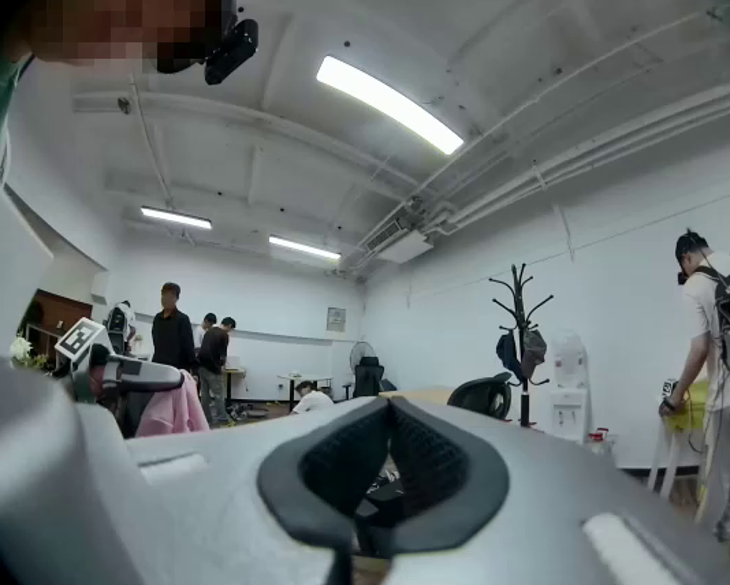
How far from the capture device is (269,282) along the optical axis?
14.217 feet

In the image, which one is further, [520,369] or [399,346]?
[399,346]

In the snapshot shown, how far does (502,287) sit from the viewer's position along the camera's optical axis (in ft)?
6.988

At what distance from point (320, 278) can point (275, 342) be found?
177.5 centimetres

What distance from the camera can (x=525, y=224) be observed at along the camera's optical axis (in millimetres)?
1936

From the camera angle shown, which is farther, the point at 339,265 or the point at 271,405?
the point at 339,265

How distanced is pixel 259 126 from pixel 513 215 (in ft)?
10.730

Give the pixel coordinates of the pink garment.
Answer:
(172, 407)

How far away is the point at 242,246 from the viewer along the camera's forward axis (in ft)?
12.886

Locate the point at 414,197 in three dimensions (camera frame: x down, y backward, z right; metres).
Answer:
(-1.088, -2.172, 0.549)

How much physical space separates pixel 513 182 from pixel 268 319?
4630mm

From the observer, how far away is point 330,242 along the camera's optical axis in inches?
157.02

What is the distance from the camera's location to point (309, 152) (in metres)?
2.225

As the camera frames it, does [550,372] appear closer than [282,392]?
Yes

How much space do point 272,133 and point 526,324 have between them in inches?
121.29

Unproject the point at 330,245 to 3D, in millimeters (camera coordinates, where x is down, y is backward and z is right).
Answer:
(-937, -4059, -702)

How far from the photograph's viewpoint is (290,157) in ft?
7.958

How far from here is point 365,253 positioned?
4355mm
